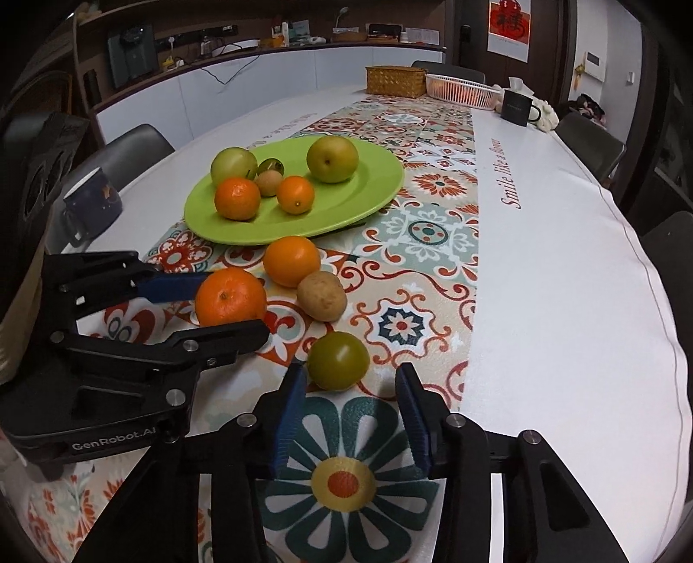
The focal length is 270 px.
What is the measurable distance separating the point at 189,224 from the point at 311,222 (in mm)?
109

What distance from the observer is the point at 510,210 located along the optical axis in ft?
0.74

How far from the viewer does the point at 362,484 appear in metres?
0.10

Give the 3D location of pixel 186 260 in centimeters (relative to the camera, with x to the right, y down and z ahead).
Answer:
(-14.0, -3.2, 19.5)

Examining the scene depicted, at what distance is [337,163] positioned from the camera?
21.7 centimetres

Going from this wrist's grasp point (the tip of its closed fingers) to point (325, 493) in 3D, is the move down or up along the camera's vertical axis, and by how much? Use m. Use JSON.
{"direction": "down", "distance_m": 0.052}

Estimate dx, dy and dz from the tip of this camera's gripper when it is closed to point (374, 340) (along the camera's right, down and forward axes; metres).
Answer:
(0.012, -0.013, 0.017)

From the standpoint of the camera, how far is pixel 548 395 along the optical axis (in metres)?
0.12

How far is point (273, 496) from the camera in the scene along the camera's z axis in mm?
95

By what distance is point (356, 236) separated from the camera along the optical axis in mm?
201

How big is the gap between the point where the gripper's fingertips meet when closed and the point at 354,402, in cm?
1.5

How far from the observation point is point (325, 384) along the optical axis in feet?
0.39

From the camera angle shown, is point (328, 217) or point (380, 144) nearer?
point (328, 217)

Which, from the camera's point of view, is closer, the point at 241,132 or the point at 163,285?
the point at 163,285

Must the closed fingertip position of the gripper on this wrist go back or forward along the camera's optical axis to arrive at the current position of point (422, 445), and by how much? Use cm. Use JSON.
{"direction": "back", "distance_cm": 5.9}

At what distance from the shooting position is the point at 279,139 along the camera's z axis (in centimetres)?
36.8

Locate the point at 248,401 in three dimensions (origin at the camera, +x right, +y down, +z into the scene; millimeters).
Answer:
(-53, 54, 125)

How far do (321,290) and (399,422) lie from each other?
7.7cm

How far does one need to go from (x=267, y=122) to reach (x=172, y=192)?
29.4cm

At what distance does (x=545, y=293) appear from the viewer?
0.531ft

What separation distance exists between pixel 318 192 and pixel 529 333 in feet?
0.69

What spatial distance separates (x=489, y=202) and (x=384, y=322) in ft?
0.61

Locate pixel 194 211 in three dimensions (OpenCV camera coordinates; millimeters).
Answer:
(-145, -80, 208)

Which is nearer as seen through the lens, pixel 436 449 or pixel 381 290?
pixel 436 449

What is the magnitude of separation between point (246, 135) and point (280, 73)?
1249mm

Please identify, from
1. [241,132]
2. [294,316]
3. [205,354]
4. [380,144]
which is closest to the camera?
[205,354]

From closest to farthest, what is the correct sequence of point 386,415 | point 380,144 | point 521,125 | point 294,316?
point 386,415
point 294,316
point 380,144
point 521,125
